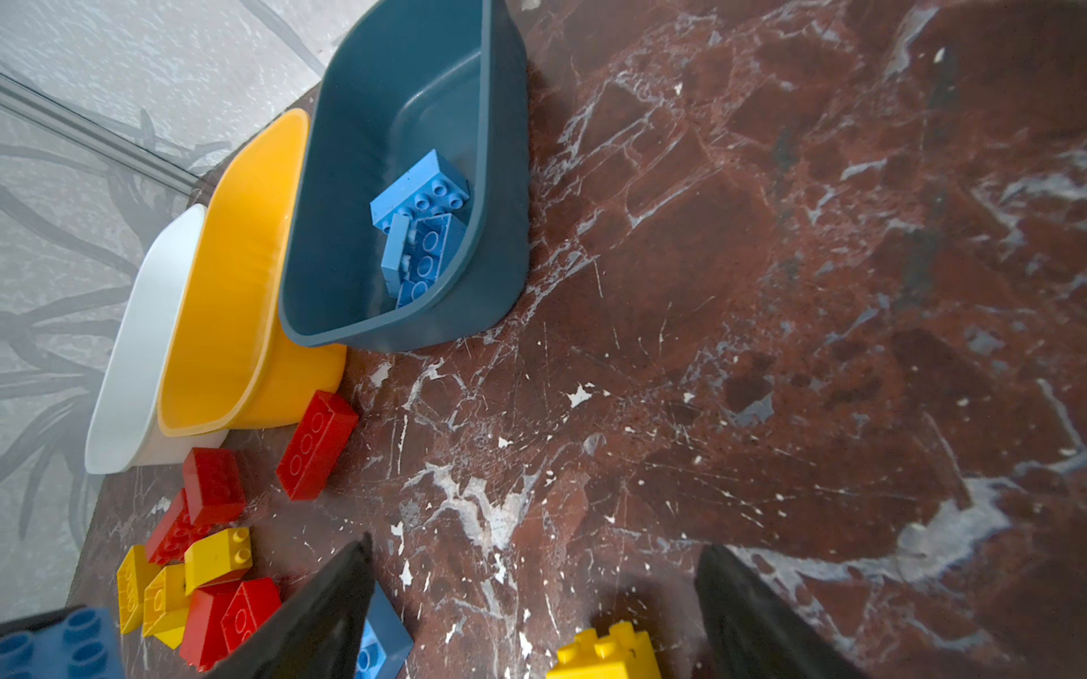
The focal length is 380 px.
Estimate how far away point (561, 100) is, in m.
0.252
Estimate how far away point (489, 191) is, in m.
0.173
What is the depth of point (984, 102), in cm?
14.1
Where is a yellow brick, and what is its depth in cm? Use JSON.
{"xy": [607, 652], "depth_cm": 13.6}
